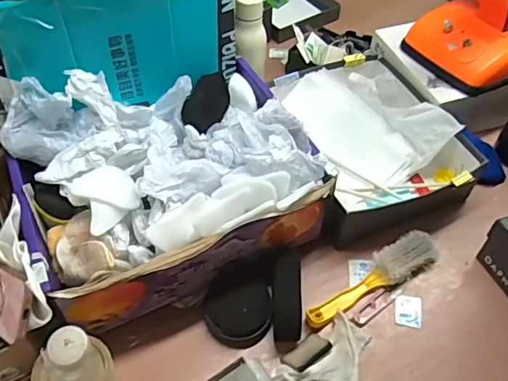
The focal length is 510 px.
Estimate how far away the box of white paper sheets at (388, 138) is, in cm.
88.3
